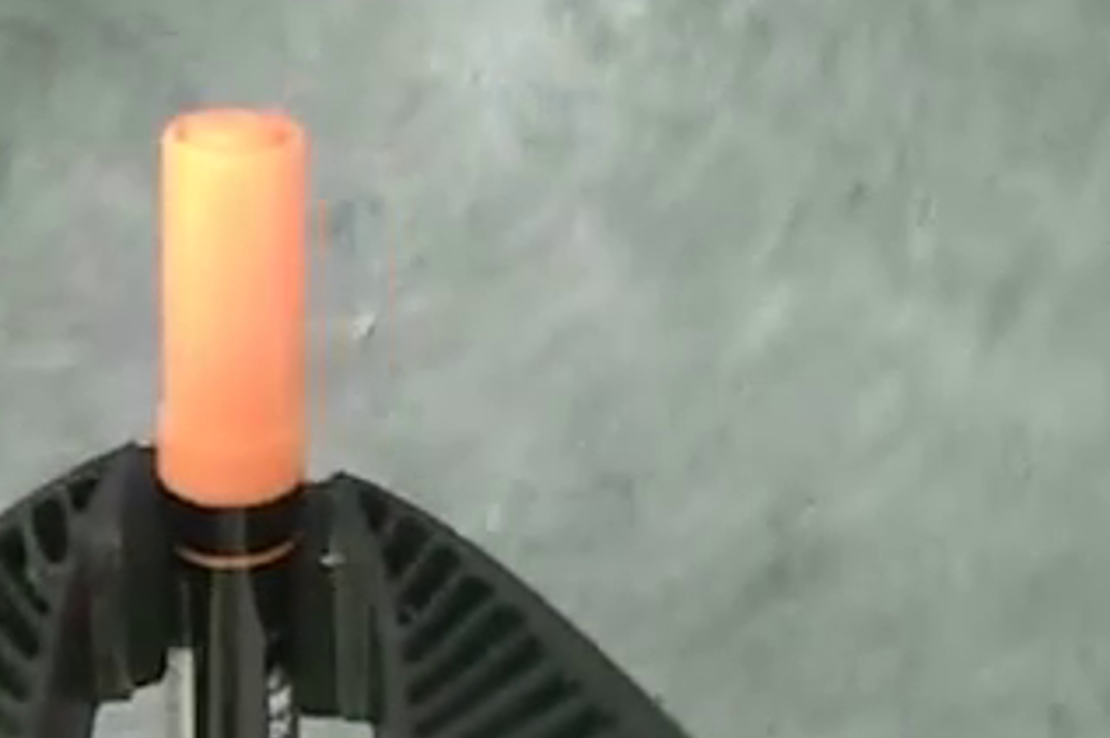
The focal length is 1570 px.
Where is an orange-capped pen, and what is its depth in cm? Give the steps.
Position in the image: (232, 295)
Edges: (230, 509), (235, 110)
Size in the image = √((235 − 230)² + (509 − 110)²) = 399 px
Physical size ≈ 3.2 cm
Depth = focal length × physical size / size in the image = 1570 × 3.2 / 399 = 12.6 cm
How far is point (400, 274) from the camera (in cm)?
25.2
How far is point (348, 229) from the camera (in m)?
0.25
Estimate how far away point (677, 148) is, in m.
0.25
